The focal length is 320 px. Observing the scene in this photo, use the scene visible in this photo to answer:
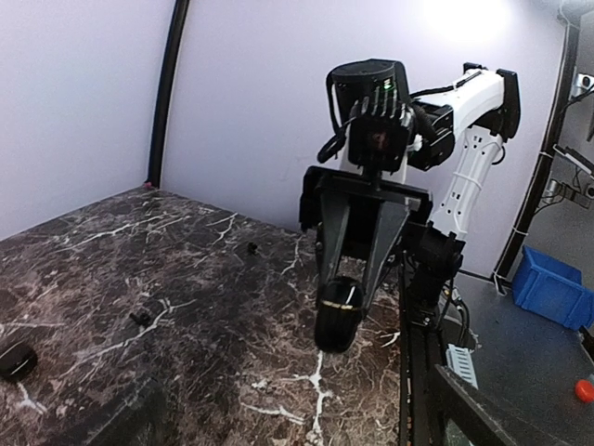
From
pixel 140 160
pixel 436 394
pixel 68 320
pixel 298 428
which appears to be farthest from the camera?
pixel 140 160

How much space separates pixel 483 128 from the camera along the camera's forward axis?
447mm

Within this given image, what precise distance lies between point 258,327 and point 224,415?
0.155m

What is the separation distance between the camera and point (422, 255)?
518mm

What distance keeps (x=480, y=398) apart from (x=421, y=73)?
734 mm

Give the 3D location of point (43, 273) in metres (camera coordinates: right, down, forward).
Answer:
(-0.385, 0.077, 0.391)

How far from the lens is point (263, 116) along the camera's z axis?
776 mm

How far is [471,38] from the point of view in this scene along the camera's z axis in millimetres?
568

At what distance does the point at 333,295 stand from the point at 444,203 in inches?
16.84

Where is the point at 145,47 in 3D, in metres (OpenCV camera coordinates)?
(-0.376, -0.458, 0.684)

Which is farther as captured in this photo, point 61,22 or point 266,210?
point 266,210

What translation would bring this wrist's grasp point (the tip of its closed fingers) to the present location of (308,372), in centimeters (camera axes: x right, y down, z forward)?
(2.1, 12.8, 27.2)

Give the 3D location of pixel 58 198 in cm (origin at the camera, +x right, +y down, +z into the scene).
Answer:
(-51.5, -5.8, 58.1)

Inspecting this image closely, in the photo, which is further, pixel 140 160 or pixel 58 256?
pixel 140 160

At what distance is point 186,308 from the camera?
1.386 ft

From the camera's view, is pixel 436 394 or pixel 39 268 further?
pixel 39 268

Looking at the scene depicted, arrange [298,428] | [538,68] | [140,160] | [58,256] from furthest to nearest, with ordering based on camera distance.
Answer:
[140,160] → [538,68] → [58,256] → [298,428]

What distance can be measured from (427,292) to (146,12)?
2.968 ft

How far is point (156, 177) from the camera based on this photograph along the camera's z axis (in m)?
0.899

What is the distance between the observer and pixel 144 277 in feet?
1.518

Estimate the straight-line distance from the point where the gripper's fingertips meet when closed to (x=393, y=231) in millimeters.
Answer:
138

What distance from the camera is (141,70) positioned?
27.91 inches

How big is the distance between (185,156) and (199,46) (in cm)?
31.9

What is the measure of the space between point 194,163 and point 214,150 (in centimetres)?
8.0

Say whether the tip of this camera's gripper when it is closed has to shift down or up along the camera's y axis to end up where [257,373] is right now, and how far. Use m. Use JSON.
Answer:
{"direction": "down", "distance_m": 0.122}

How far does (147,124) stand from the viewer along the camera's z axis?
0.815 meters

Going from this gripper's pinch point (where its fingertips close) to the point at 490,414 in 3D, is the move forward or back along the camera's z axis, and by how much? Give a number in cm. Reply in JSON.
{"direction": "back", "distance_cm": 3.4}
